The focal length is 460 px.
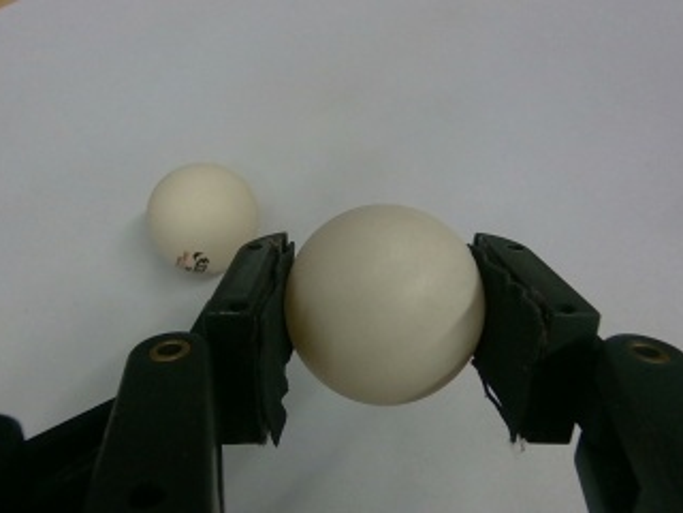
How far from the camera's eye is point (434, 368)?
0.275ft

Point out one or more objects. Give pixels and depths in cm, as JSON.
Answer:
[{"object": "cream ball", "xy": [383, 306], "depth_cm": 8.0}]

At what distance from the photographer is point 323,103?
0.741 ft

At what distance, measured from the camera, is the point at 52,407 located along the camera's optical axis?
0.515 ft

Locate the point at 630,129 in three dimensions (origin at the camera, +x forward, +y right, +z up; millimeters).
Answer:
(238, 149, 65)

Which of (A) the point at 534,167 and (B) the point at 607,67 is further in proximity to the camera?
(B) the point at 607,67

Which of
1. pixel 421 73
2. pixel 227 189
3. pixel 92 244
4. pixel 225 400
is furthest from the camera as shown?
pixel 421 73

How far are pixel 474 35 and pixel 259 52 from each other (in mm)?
120

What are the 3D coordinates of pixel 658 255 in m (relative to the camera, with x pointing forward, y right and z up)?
(0.207, 0.142, 0.000)

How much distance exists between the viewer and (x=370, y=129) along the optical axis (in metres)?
0.222

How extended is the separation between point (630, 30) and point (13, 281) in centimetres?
34.1

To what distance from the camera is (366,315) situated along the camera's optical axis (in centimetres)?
8.1

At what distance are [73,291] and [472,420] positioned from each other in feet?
0.515

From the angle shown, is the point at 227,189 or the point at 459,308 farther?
the point at 227,189

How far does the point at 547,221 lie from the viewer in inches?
8.23

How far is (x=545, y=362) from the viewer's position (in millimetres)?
71

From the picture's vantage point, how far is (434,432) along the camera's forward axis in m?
0.166

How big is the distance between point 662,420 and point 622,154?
8.43 inches
